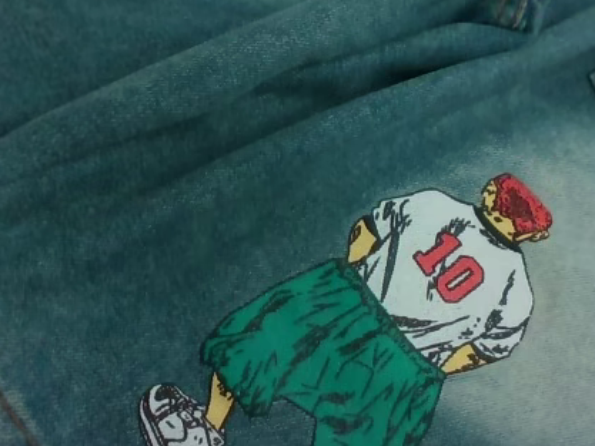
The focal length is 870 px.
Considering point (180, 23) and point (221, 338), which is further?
point (180, 23)

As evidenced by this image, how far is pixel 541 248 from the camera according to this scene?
0.957 feet

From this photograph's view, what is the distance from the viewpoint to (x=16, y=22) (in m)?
0.258

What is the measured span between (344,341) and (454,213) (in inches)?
2.55

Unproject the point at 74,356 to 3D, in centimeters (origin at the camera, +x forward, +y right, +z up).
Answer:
(21.0, -5.4, -3.3)

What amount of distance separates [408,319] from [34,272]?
0.109 m

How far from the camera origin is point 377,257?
26.2 cm

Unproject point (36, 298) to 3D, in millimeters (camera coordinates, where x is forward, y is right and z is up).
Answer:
(210, -64, -19)

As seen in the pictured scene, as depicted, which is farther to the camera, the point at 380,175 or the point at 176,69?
the point at 380,175

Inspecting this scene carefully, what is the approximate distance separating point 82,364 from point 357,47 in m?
0.135

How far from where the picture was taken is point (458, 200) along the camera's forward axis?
0.945 feet

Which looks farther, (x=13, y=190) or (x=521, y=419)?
(x=521, y=419)

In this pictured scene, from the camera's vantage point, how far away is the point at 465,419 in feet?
0.815

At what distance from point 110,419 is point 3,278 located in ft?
0.141

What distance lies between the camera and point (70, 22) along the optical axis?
0.266 metres

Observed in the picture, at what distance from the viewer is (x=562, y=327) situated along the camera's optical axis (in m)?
0.279

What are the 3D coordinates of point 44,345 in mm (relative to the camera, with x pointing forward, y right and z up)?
(207, -61, -30)

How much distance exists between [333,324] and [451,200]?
0.218 ft

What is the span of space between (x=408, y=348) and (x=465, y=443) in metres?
0.030

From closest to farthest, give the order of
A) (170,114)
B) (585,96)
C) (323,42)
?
1. (170,114)
2. (323,42)
3. (585,96)

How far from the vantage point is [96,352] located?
0.213 metres

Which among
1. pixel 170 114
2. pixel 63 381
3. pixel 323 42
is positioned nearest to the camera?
pixel 63 381

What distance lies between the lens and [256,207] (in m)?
0.251
